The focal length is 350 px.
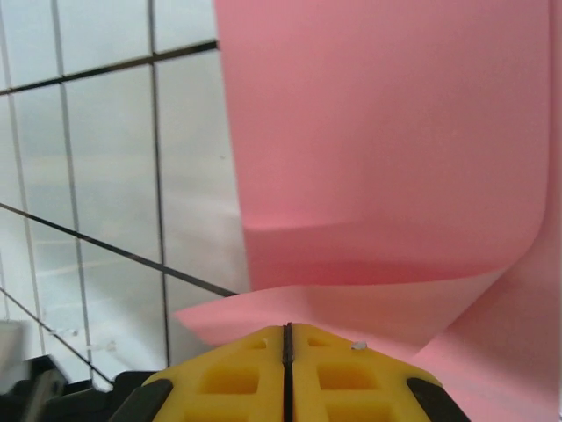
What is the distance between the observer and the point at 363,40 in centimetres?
9.7

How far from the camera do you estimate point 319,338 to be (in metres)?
0.080

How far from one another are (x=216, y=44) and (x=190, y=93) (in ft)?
0.076

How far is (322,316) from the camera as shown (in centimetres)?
11.8

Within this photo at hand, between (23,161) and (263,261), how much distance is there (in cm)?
25.7

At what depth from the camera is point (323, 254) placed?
11.5cm

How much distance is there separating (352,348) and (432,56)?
0.241ft

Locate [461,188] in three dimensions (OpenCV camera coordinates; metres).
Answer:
(0.046, -0.007, 0.087)

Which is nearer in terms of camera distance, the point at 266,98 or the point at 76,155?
the point at 266,98

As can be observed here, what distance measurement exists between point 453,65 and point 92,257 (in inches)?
8.92

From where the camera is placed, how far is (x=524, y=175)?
0.259 feet

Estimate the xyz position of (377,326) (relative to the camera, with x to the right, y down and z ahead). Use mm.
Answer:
(30, 34, 106)

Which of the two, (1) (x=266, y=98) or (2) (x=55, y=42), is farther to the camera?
(2) (x=55, y=42)

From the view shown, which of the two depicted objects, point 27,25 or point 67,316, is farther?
point 67,316

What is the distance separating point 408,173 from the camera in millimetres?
95

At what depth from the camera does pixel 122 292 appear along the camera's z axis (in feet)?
0.678

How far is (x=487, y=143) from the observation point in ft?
0.270
